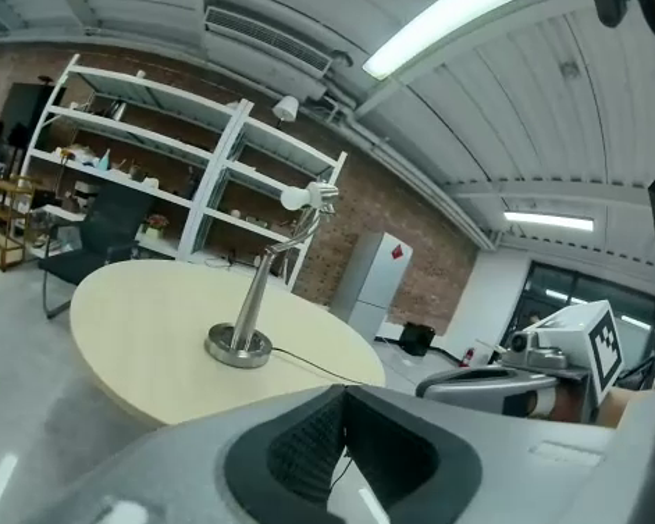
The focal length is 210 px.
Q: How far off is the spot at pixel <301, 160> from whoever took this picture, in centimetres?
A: 210
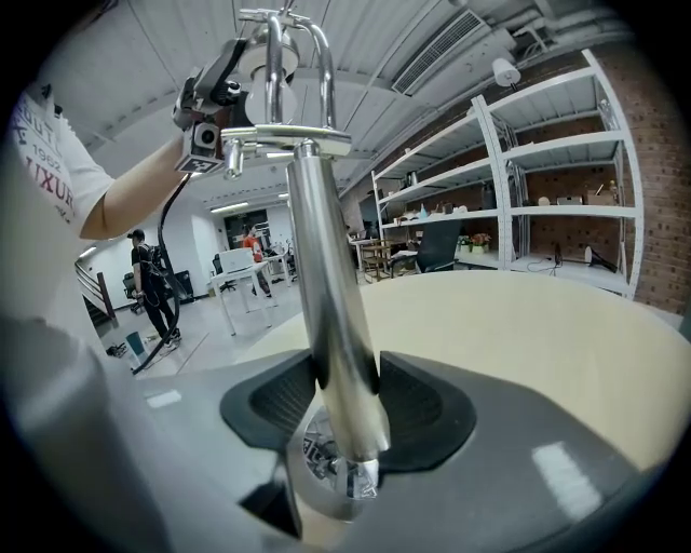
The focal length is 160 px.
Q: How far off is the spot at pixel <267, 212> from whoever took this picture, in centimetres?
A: 462
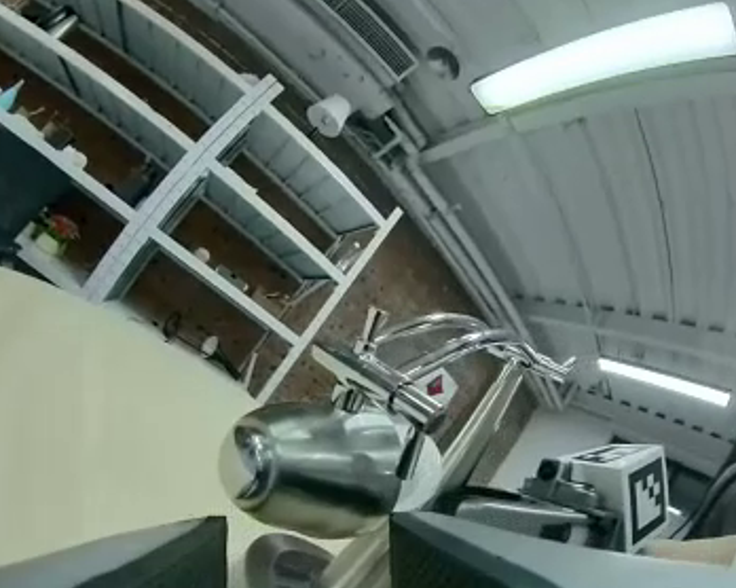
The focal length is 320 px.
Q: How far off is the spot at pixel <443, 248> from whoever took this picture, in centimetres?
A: 279
